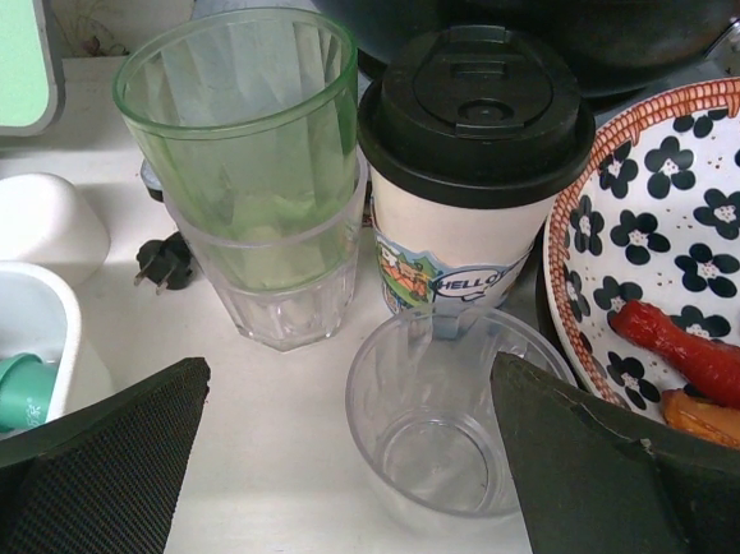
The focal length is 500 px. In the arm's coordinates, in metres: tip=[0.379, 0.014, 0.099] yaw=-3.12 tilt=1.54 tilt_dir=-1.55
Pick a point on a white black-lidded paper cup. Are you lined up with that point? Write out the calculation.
White black-lidded paper cup: pixel (477, 124)
Spot straight below the gripper: (344, 475)
Offset right in the picture ≈ 0.048 m
Offset up in the picture ≈ 0.067 m
Picture right, in the arm's axes = (cos(yaw), sin(yaw)) = (cos(-3.12), sin(-3.12)) = (-1.000, -0.022)
Picture up, in the arm's axes = (-sin(yaw), cos(yaw)) = (0.022, -1.000)
Move = offset right * picture right + offset up * picture up = 0.048 * (-1.000, -0.022) + 0.067 * (0.022, -1.000) = (-0.047, -0.068) m
Goal = tip + move = (0.379, 0.014) + (-0.047, -0.068) = (0.332, -0.054) m
Distance to move = sqrt((-0.047)^2 + (-0.068)^2) = 0.083 m
Lined up (within 0.02 m)? 0.083 >= 0.02, so no
